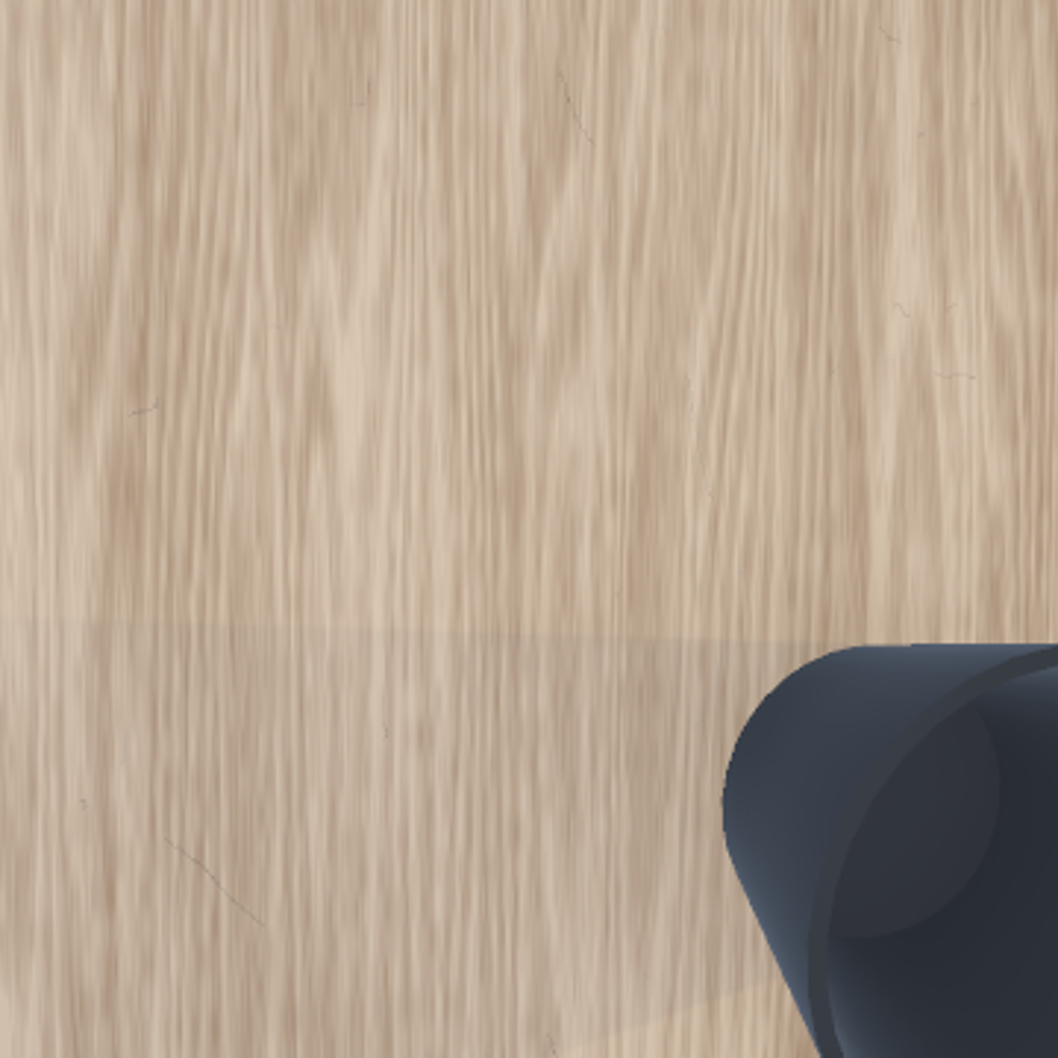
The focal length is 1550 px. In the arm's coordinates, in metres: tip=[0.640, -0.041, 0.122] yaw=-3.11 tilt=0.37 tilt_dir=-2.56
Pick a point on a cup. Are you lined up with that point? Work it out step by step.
Cup: pixel (1015, 847)
Going straight down, the gripper lands at: (377, 647)
Offset right in the picture ≈ 0.121 m
Offset up in the picture ≈ -0.044 m
Picture right, in the arm's axes = (cos(yaw), sin(yaw)) = (cos(-3.11), sin(-3.11)) = (-1.000, -0.032)
Picture up, in the arm's axes = (-sin(yaw), cos(yaw)) = (0.032, -1.000)
Move = offset right × picture right + offset up × picture up = 0.121 × (-1.000, -0.032) + (-0.044) × (0.032, -1.000) = (-0.122, 0.040) m
New position = tip + move = (0.640, -0.041) + (-0.122, 0.040) = (0.518, -0.001) m
Distance to move = √((-0.122)² + 0.040²) = 0.128 m
Lined up (within 0.02 m)? 0.128 ≥ 0.02, so no
